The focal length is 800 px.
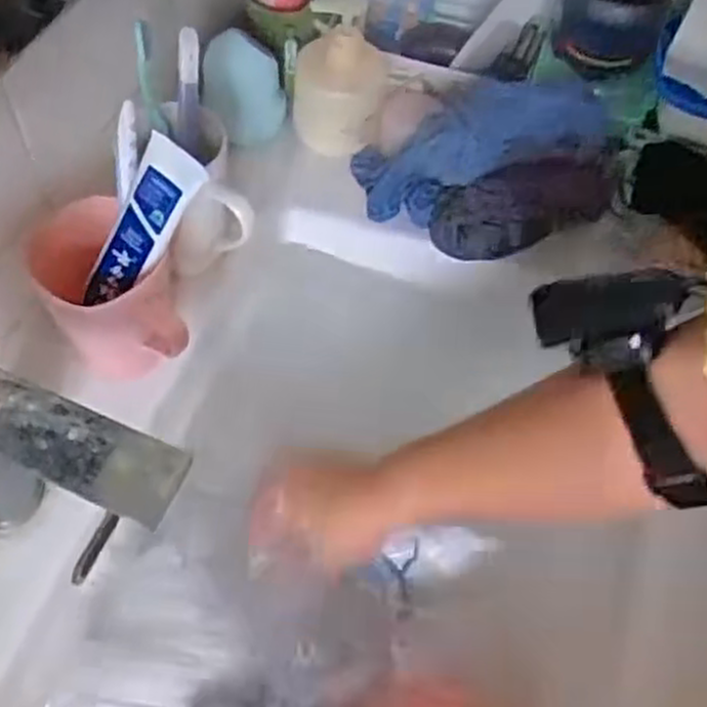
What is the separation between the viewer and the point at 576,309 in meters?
0.412

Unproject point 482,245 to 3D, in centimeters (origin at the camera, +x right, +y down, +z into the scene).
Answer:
(9.4, -8.1, 59.2)

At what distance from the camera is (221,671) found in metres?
0.526

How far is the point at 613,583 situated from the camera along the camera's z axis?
21.92 inches

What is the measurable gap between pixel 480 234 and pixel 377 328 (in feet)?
0.426

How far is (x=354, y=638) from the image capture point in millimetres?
549

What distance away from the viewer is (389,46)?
66.9cm

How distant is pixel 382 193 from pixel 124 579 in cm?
34.8

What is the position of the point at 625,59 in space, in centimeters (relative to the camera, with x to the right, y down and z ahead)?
(20.7, -22.5, 60.4)

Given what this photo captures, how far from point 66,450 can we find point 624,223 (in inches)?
17.41

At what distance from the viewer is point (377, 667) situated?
1.765ft

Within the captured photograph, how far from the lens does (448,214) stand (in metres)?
0.598

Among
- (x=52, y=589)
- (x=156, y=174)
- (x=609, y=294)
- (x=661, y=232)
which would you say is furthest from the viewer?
(x=661, y=232)

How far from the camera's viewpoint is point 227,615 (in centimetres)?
54.1

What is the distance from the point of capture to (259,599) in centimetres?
55.1

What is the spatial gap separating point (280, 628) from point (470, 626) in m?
0.124

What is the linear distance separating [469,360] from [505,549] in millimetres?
163

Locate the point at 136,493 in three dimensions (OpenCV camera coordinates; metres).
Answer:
(-0.104, 0.065, 0.386)

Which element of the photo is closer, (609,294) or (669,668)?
(609,294)

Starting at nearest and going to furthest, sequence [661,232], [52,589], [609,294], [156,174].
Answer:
[609,294] < [156,174] < [52,589] < [661,232]

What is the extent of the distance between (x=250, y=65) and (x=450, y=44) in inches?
6.90

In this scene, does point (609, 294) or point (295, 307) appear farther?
point (295, 307)

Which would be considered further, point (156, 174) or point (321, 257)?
point (321, 257)
